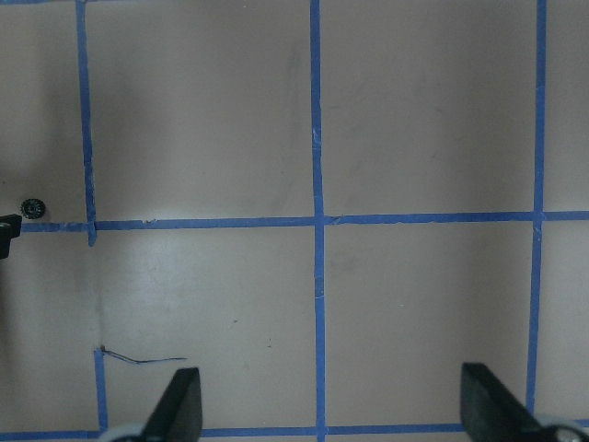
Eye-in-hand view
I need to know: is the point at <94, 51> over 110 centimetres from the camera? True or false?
false
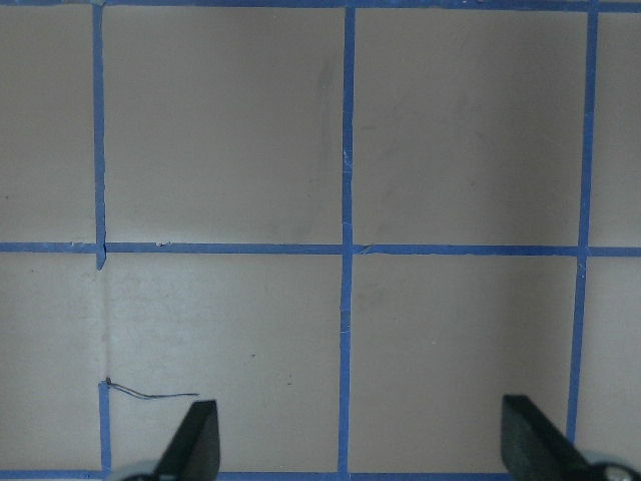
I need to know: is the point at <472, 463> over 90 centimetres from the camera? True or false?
false
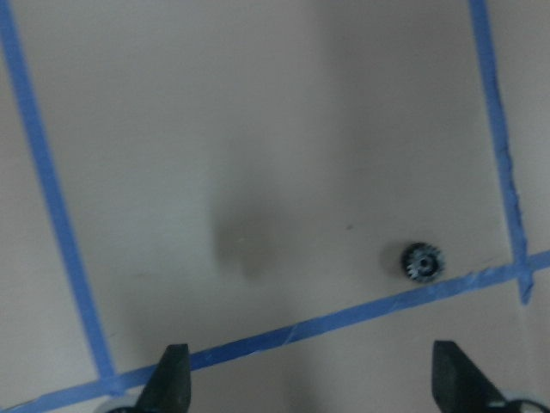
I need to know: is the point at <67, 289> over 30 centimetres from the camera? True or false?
false
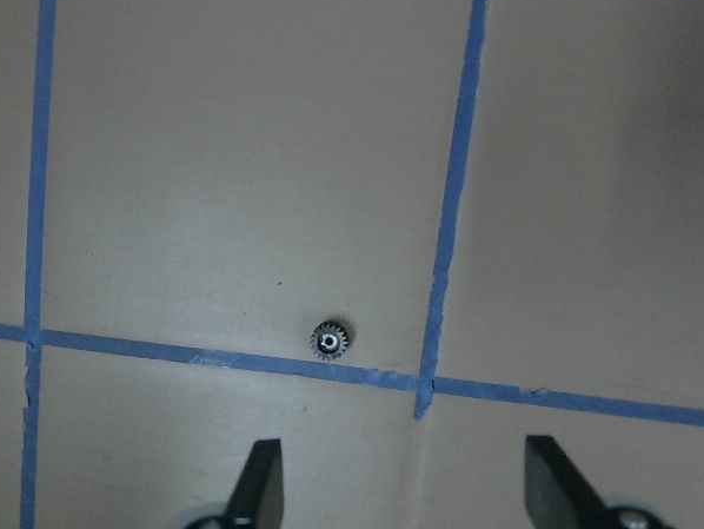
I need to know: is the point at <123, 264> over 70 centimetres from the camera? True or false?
false
